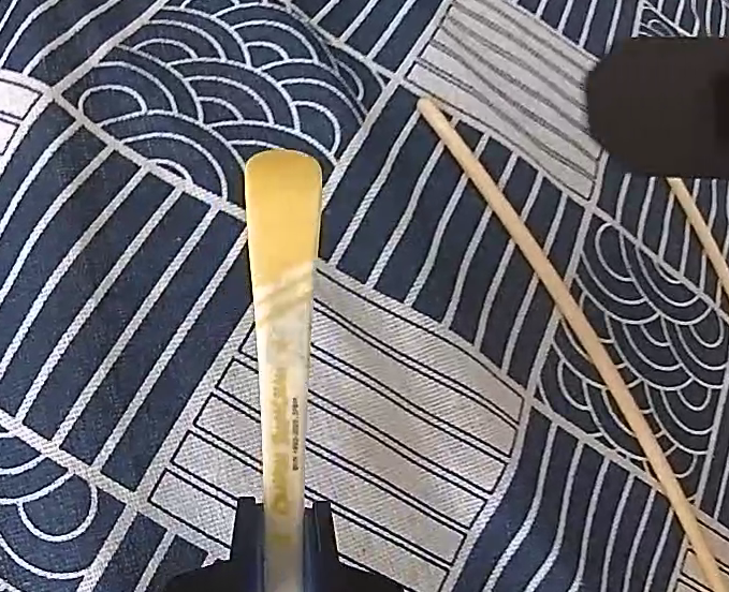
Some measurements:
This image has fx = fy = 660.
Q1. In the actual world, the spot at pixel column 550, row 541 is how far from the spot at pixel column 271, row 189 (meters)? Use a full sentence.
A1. Measured in 3D, the distance from the spot at pixel column 550, row 541 to the spot at pixel column 271, row 189 is 0.113 m.

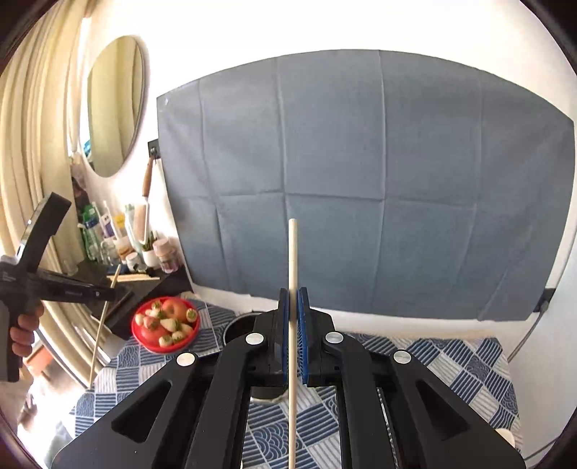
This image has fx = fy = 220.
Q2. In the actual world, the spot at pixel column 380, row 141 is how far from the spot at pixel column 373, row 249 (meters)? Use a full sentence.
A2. Measured in 3D, the distance from the spot at pixel column 380, row 141 to the spot at pixel column 373, row 249 is 0.223 m.

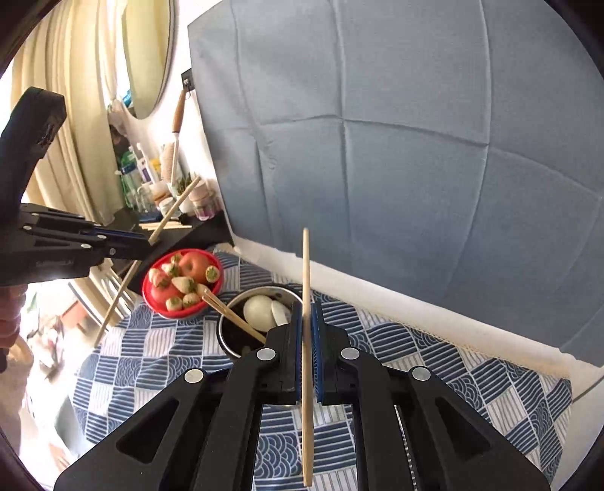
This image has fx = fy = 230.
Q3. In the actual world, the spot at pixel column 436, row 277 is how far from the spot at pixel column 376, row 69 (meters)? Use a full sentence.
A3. Measured in 3D, the distance from the spot at pixel column 436, row 277 to the spot at pixel column 376, row 69 is 0.335 m.

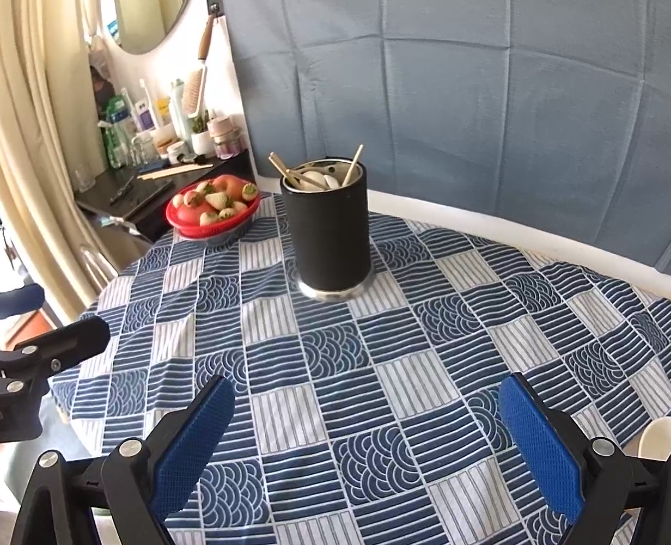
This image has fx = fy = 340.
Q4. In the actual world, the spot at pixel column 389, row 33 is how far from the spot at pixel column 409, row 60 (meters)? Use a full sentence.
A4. Measured in 3D, the distance from the spot at pixel column 389, row 33 to the spot at pixel column 409, row 60 is 0.059 m.

